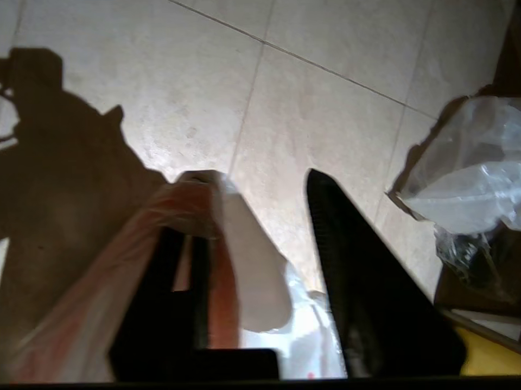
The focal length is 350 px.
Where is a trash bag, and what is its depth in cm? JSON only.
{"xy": [490, 177], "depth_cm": 46.1}
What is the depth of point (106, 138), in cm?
39.6
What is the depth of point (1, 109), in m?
0.351
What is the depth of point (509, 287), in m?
0.661
